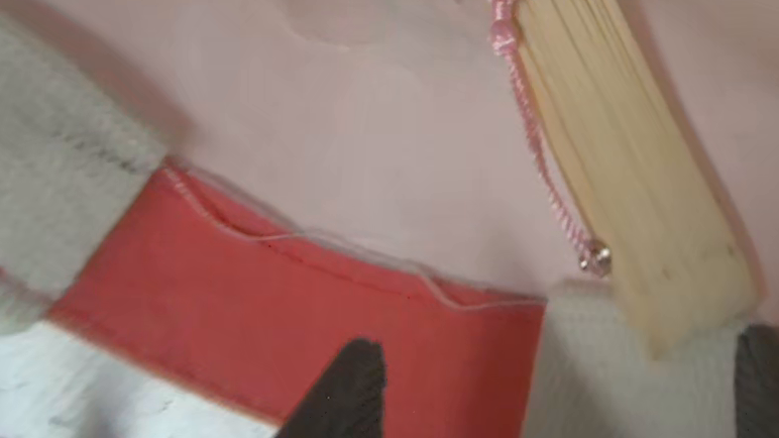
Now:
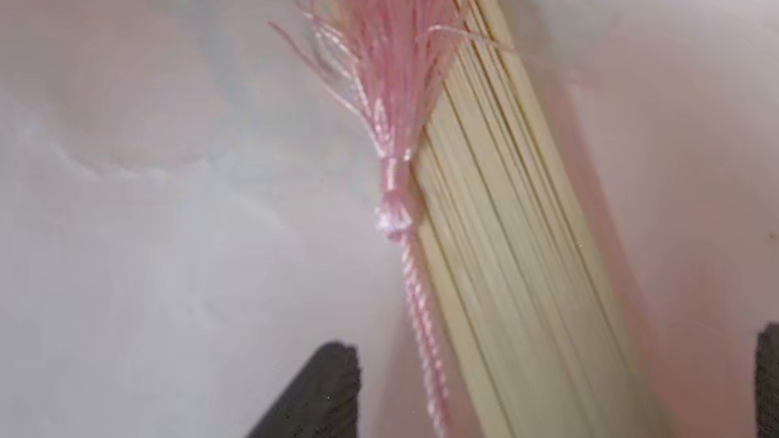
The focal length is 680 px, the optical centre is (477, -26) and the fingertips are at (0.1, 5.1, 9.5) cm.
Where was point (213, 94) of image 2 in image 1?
[376, 4]
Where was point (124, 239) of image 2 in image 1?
[324, 83]
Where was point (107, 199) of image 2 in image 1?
[313, 57]
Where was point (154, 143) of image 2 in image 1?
[340, 28]
